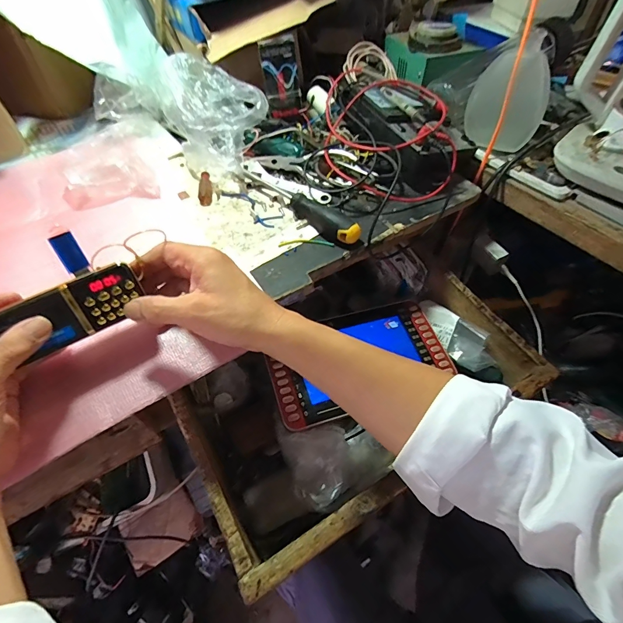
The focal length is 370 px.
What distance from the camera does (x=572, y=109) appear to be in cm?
51.8

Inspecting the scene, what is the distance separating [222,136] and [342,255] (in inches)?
9.86

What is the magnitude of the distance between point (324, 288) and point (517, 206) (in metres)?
0.285

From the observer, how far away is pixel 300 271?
40.2 centimetres

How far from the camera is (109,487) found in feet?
2.388

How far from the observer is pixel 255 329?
0.298 m

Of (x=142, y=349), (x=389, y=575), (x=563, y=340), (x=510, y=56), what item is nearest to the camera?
(x=142, y=349)

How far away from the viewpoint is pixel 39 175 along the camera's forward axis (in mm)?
485

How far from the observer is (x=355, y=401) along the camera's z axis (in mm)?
304

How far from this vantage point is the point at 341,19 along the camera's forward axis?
636 mm

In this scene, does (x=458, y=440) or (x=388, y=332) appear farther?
(x=388, y=332)

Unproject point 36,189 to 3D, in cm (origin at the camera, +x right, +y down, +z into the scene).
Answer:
(-36.0, -16.0, 48.0)

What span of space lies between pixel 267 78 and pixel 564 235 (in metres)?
0.448

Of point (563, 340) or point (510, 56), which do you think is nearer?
point (510, 56)

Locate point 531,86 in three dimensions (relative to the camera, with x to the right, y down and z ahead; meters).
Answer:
(0.270, -0.277, 0.450)

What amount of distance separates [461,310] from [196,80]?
18.63 inches

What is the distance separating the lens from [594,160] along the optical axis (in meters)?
0.425

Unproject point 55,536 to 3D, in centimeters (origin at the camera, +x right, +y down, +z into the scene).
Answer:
(-51.0, 44.7, 72.9)

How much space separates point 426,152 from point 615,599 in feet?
1.408

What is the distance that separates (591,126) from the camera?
480 millimetres

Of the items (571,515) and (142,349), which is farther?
(142,349)

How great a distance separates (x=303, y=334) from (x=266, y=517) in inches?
8.79

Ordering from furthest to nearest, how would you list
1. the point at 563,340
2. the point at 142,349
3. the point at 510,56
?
the point at 563,340, the point at 510,56, the point at 142,349
